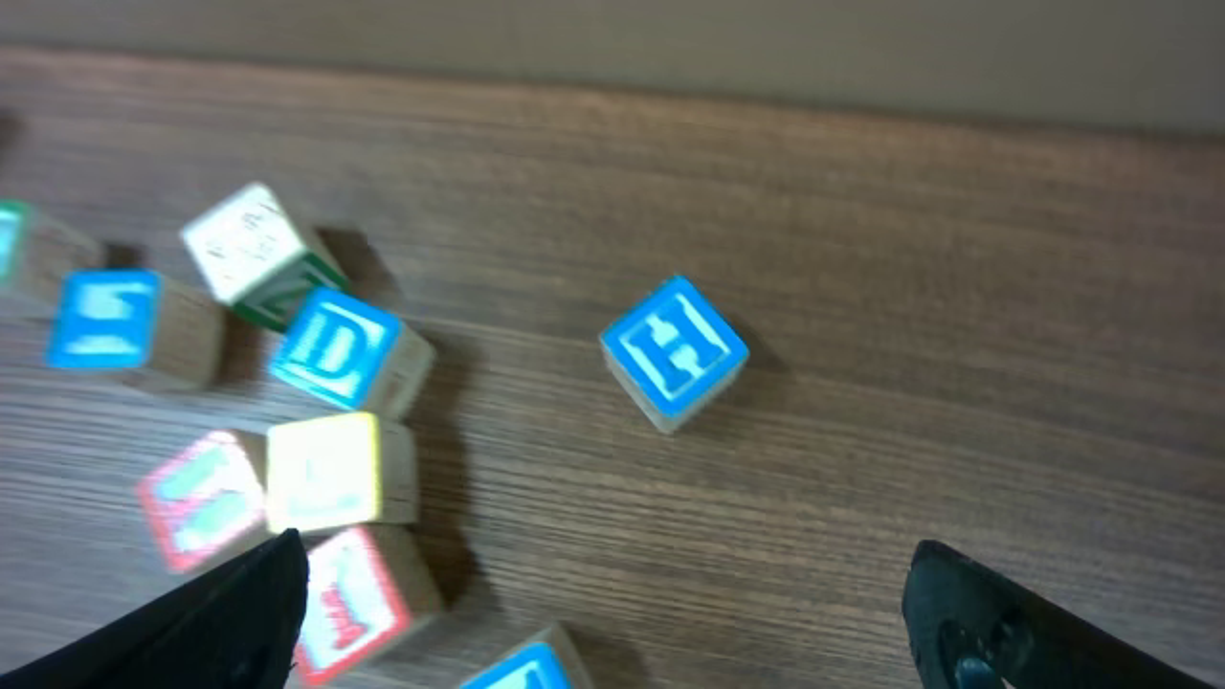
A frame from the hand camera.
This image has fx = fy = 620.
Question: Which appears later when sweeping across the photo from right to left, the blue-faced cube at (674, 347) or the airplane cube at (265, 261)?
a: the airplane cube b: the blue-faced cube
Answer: a

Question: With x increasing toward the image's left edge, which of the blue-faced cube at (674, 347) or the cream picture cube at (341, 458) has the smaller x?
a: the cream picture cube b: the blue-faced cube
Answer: b

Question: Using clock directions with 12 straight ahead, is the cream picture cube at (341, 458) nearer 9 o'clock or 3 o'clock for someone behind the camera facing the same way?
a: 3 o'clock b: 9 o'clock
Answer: b

